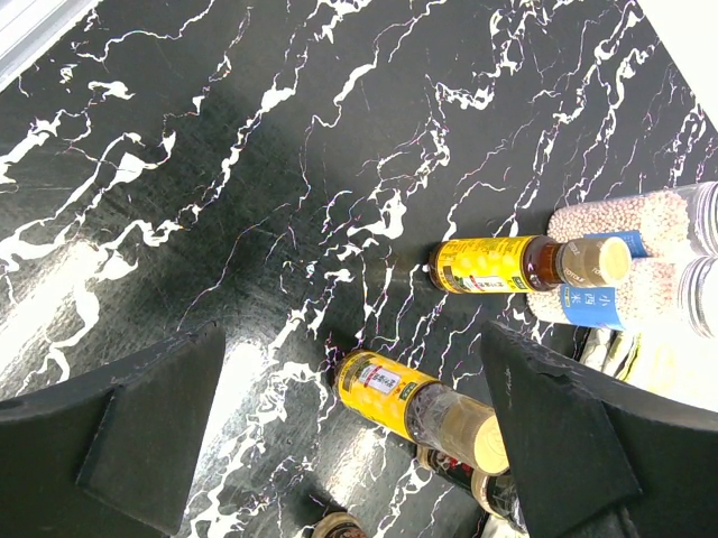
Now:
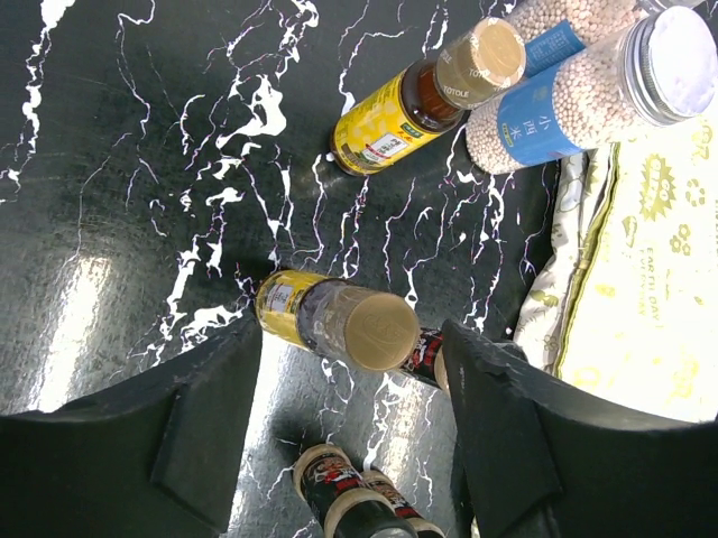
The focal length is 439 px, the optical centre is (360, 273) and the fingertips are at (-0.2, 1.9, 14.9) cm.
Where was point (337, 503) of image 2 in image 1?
out of view
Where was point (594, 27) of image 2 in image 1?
[656, 242]
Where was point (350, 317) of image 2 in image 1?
[481, 427]
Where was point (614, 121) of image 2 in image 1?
[660, 319]
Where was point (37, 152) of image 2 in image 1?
[219, 198]
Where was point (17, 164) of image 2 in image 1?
[202, 202]
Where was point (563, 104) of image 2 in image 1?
[624, 293]
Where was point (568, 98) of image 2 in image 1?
[629, 290]
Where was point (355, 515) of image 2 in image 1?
out of view
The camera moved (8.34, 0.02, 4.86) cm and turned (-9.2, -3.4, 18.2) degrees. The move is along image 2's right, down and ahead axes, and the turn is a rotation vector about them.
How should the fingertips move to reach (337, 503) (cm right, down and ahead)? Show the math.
Match in image 1: out of view, so can't triangulate
Depth ≈ 23.7 cm
Right of the camera ≈ -1.3 cm
Down from the camera ≈ 12.6 cm
Offset = (right, down, depth) - fingertips = (-1.3, 12.6, 23.7) - (-0.2, 1.9, 14.9) = (-1.1, 10.7, 8.8) cm
If I closed now, would that point be between the fingertips? no
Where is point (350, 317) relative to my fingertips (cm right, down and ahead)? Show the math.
Match in image 1: (481, 427)
Lens distortion: small
Corrected for the turn = (481, 427) rotated by (9.2, 3.4, -18.2) degrees = (535, 307)
Disparity in x = 535 - 350 = 185 px
Pixels from centre = 535 - 360 = 175 px
Depth = (focal length × move right - pixels from centre × move ahead) / disparity = (439 × 8.34 - 175 × 4.86) / 185 = (3661.26 - 850.5) / 185 = 2810.76 / 185 = 15.2 cm
Right of the camera = (x - centre x) × depth / focal length = (350 - 360) × 15.2 / 439 = -0.3 cm
Down from the camera = (y - centre y) × depth / focal length = (317 - 273) × 15.2 / 439 = 1.5 cm
Offset = (right, down, depth) - fingertips = (-0.3, 1.5, 15.2) - (-0.2, 1.9, 14.9) = (-0.1, -0.4, 0.3) cm
If I closed now, would that point be between the fingertips? yes
